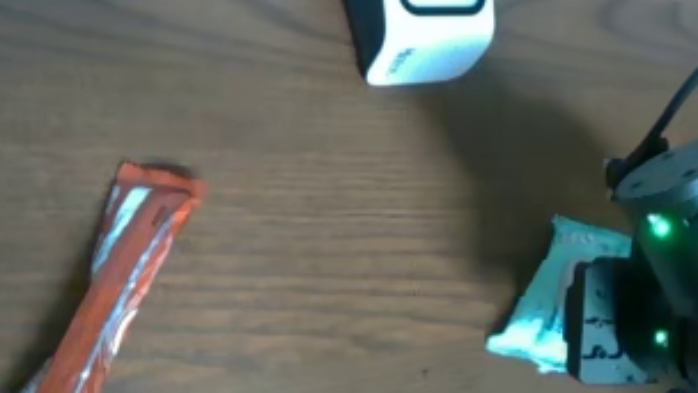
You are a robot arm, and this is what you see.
[request] Say the depth of point x=173, y=35. (in inches) Format: JSON
[reply] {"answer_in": 19.0}
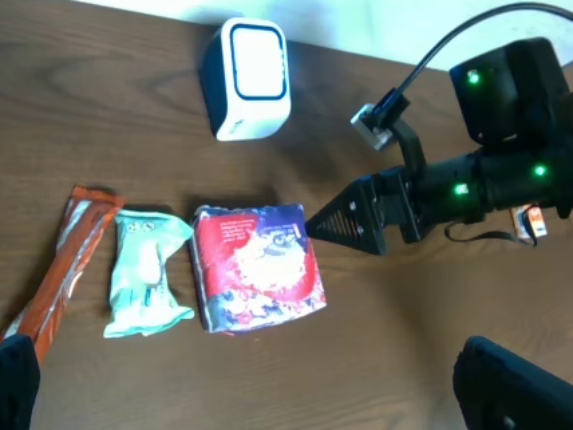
[request] Say the depth of point x=380, y=182. (in inches) Format: JSON
[reply] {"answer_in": 15.0}
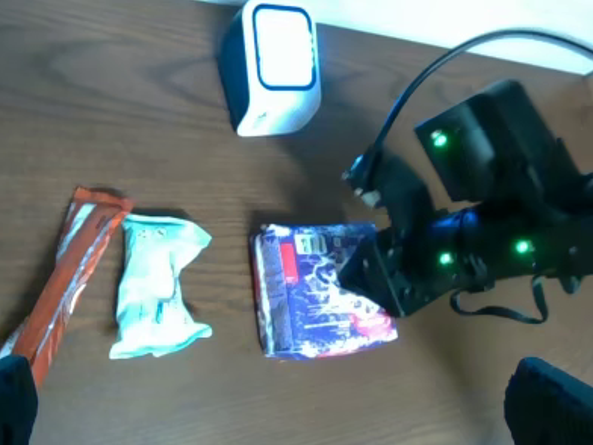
[request] Say the depth of point x=167, y=84. (in inches) Format: JSON
[reply] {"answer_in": 19.6}
